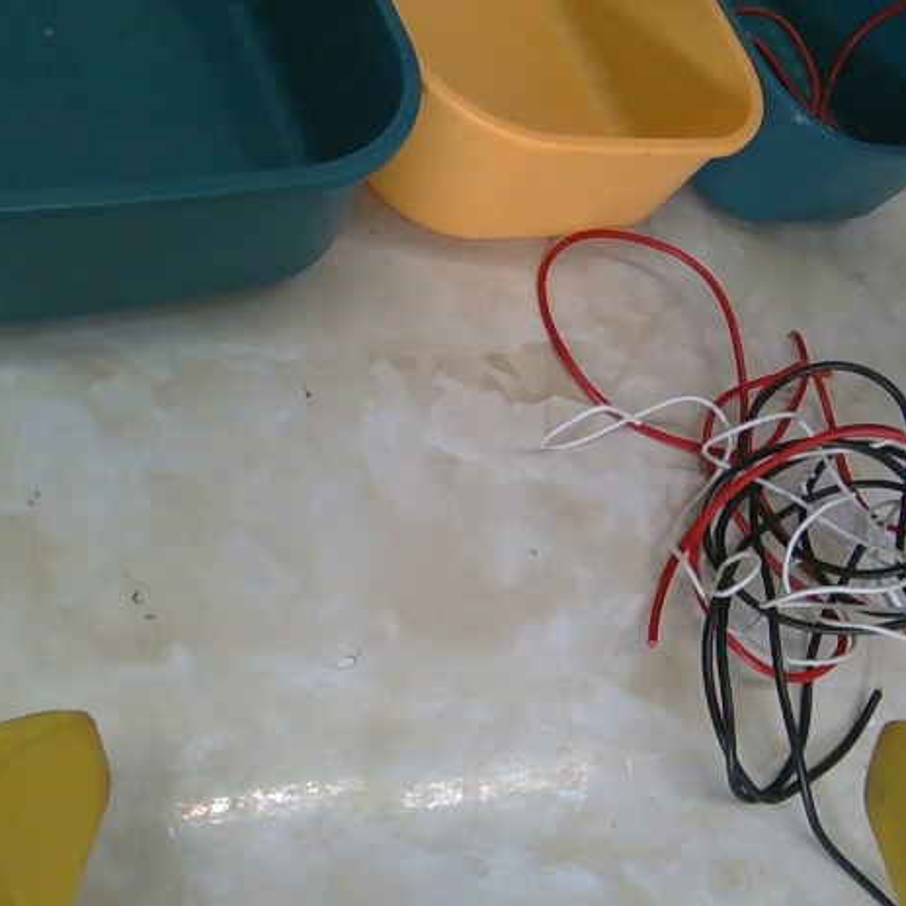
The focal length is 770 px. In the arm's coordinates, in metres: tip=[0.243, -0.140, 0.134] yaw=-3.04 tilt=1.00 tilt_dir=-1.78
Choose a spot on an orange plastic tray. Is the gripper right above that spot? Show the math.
Orange plastic tray: pixel (569, 112)
Spot straight below the gripper: (279, 809)
Gap right in the image ≈ 0.090 m
Gap up in the image ≈ 0.291 m
Image right, in the arm's axes = (cos(yaw), sin(yaw)) = (cos(-3.04), sin(-3.04)) = (-0.995, -0.101)
Image up, in the arm's axes = (-sin(yaw), cos(yaw)) = (0.101, -0.995)
Move = gap right · image right + gap up · image up = 0.090 · (-0.995, -0.101) + 0.291 · (0.101, -0.995) = (-0.060, -0.299) m
Target = tip + move = (0.243, -0.140) + (-0.060, -0.299) = (0.183, -0.439) m
Distance to move = √((-0.060)² + (-0.299)²) = 0.305 m
Lined up (within 0.02 m)? 0.305 ≥ 0.02, so no
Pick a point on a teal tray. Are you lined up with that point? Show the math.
Teal tray: pixel (92, 155)
Spot straight below the gripper: (279, 809)
Gap right in the image ≈ -0.084 m
Gap up in the image ≈ 0.184 m
Image right, in the arm's axes = (cos(yaw), sin(yaw)) = (cos(-3.04), sin(-3.04)) = (-0.995, -0.101)
Image up, in the arm's axes = (-sin(yaw), cos(yaw)) = (0.101, -0.995)
Move = gap right · image right + gap up · image up = -0.084 · (-0.995, -0.101) + 0.184 · (0.101, -0.995) = (0.102, -0.175) m
Target = tip + move = (0.243, -0.140) + (0.102, -0.175) = (0.345, -0.315) m
Distance to move = √(0.102² + (-0.175)²) = 0.203 m
Lined up (within 0.02 m)? 0.203 ≥ 0.02, so no
